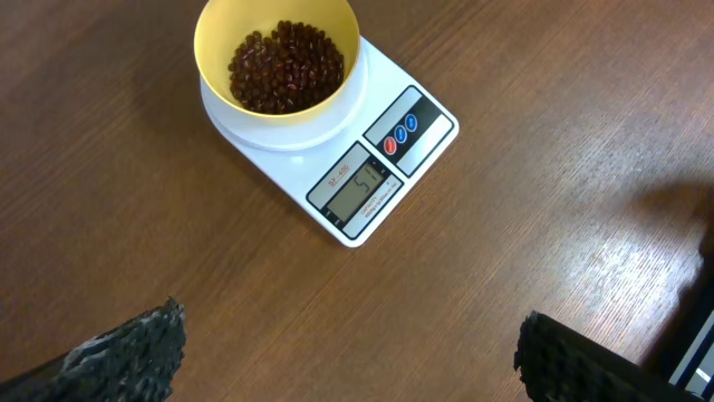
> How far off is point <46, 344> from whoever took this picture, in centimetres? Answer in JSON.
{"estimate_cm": 29.0}
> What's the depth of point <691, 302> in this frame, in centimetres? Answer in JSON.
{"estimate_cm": 32.3}
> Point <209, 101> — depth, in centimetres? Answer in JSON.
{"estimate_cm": 30.0}
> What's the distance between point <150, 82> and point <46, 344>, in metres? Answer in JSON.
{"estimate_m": 0.241}
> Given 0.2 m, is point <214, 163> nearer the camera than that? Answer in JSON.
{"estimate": false}
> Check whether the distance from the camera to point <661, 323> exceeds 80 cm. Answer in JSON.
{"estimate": false}
